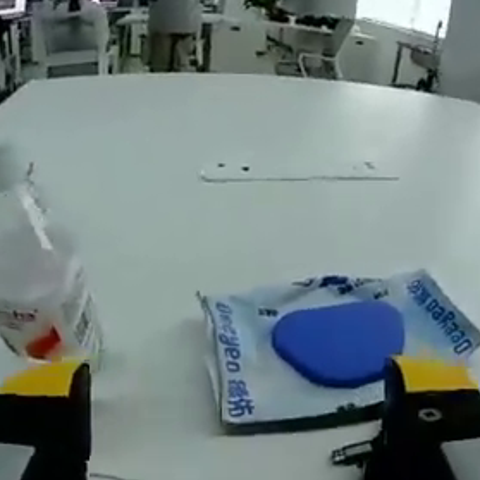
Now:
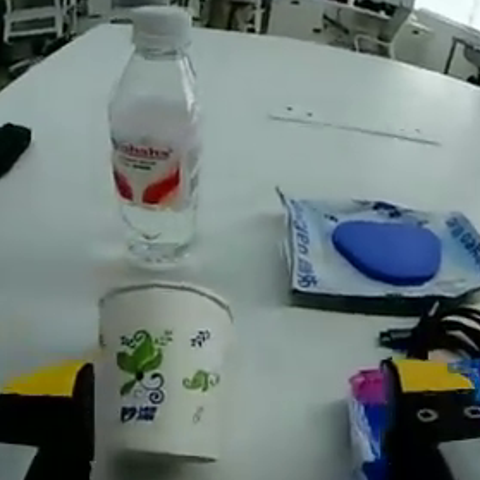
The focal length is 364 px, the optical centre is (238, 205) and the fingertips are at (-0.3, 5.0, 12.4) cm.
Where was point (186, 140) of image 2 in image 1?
[55, 293]
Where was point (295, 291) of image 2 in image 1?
[226, 423]
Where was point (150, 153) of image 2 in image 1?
[16, 317]
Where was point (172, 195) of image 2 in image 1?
[58, 348]
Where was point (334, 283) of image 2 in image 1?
[274, 403]
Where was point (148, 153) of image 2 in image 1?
[15, 317]
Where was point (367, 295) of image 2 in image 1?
[314, 414]
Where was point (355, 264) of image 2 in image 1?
[300, 370]
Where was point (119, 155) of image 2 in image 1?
out of view
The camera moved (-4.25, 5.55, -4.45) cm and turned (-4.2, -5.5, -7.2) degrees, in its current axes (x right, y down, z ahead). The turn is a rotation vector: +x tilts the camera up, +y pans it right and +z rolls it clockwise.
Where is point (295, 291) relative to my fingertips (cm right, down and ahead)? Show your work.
Same point in image 1: (226, 423)
Lens distortion: too large to triangulate
Depth ~ 24.3 cm
Right of the camera ~ 3.9 cm
Down from the camera ~ 5.9 cm
From the fingertips = (right, down, depth) - fingertips = (3.9, 5.9, 24.3) - (-0.3, 5.0, 12.4) = (4.2, 0.9, 11.9) cm
Between the fingers? no
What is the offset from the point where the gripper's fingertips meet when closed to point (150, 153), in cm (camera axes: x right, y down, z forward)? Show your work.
Same point in image 1: (16, 317)
Lens distortion: too large to triangulate
Depth ~ 19.3 cm
Right of the camera = (x - centre x) * depth / focal length = (150 - 238) * 19.3 / 364 = -4.7 cm
Down from the camera = (y - centre y) * depth / focal length = (153 - 205) * 19.3 / 364 = -2.8 cm
From the fingertips = (right, down, depth) - fingertips = (-4.7, -2.8, 19.3) - (-0.3, 5.0, 12.4) = (-4.4, -7.8, 6.9) cm
Between the fingers? no
